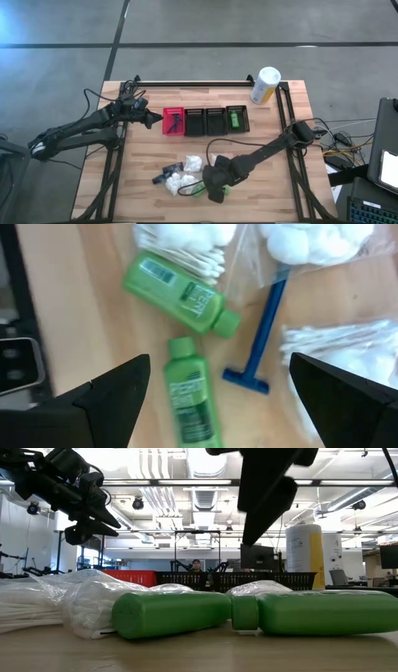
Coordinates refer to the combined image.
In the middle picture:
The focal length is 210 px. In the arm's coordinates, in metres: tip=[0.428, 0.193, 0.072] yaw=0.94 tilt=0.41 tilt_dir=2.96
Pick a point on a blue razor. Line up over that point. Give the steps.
Blue razor: pixel (262, 330)
Spot straight below the gripper: (234, 353)
Gap right in the image: about 0.024 m
Gap up in the image: about 0.019 m
Image right, in the arm's axes = (cos(yaw), sin(yaw)) = (cos(0.94), sin(0.94)) = (0.590, 0.808)
Image up, in the arm's axes = (-sin(yaw), cos(yaw)) = (-0.808, 0.590)
Move = gap right * image right + gap up * image up = 0.024 * (0.590, 0.808) + 0.019 * (-0.808, 0.590) = (-0.001, 0.031) m
Target = tip + move = (0.428, 0.193) + (-0.001, 0.031) = (0.427, 0.224) m
Distance to move = sqrt((-0.001)^2 + 0.031^2) = 0.031 m
Lined up before the move (within 0.02 m)? 0.031 >= 0.02, so no
